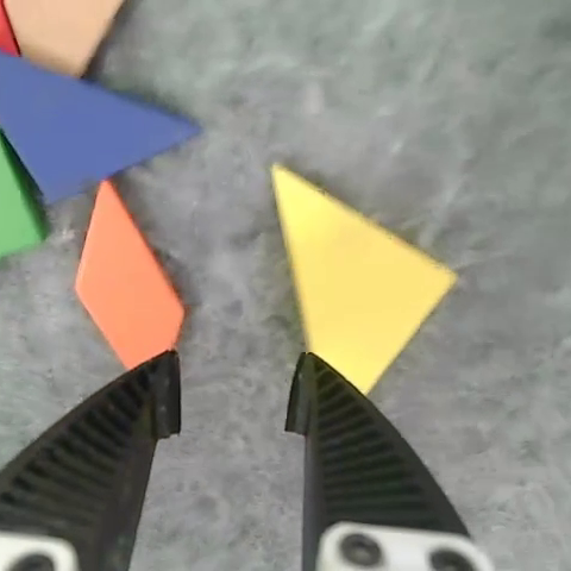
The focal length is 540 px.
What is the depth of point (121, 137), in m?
0.149
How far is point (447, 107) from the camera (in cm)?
16.3
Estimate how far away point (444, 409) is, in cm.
20.0
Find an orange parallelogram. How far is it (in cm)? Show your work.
Position in the image: (127, 293)
Opposite edges: (80, 300), (155, 255)
Apparent size = √((155 - 80)² + (300 - 255)²) = 87 px
True size ≈ 2.7 cm
Distance from the camera = focal length · true size / apparent size = 540 · 2.7 / 87 = 16.8 cm
